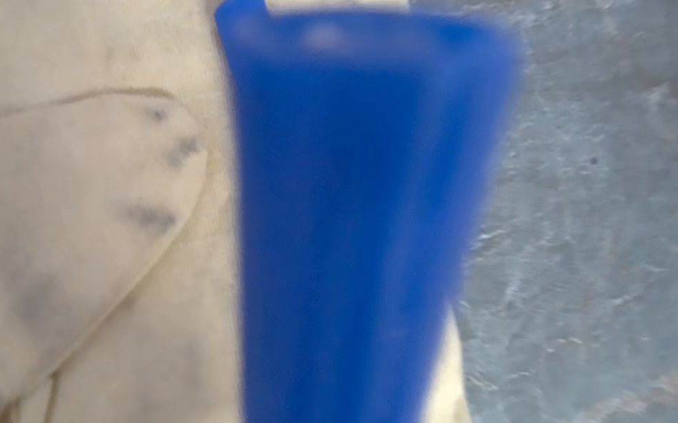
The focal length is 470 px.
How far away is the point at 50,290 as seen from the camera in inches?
3.86

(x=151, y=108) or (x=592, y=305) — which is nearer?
(x=151, y=108)

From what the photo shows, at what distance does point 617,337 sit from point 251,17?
0.161m

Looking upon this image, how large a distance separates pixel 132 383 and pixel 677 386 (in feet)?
0.647

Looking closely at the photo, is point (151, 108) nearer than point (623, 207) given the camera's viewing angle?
Yes

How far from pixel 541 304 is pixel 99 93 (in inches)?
5.83

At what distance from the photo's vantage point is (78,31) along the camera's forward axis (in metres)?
0.109

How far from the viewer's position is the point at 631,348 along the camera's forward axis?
0.184 m

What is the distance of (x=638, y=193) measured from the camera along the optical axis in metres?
0.191

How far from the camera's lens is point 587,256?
17.9 cm

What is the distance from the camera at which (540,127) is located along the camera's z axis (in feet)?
0.574

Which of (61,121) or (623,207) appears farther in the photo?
(623,207)

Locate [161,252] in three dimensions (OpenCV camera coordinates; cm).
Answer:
(-4.3, 0.9, 11.1)

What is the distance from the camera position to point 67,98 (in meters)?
0.107

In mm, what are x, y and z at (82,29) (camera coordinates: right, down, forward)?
(-60, -40, 110)

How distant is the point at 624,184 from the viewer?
189mm

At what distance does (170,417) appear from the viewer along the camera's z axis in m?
0.110

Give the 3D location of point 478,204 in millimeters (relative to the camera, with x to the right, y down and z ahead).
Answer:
(37, -1, 139)

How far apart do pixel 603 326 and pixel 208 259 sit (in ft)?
0.468

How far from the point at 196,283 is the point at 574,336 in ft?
0.433

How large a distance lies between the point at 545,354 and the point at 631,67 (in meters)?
0.101
